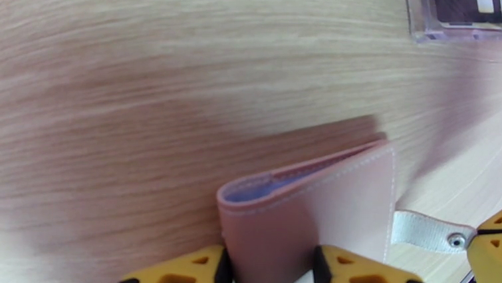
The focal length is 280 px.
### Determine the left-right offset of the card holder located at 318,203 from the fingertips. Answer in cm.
Right 1.4 cm

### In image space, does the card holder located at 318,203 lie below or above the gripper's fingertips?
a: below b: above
b

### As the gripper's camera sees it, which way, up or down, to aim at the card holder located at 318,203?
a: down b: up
b

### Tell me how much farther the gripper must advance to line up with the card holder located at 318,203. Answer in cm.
0.6 cm

